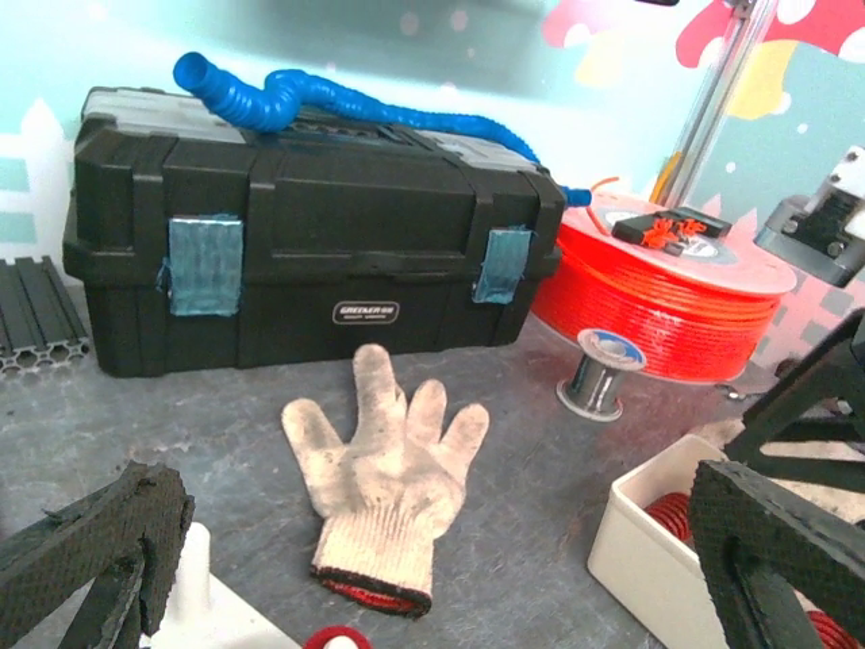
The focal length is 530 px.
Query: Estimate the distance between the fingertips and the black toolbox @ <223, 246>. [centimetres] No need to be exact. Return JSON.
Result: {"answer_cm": 33}
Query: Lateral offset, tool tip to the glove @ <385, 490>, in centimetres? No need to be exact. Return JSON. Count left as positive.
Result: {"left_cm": 4}
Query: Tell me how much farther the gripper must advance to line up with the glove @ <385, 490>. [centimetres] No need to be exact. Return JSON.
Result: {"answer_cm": 18}
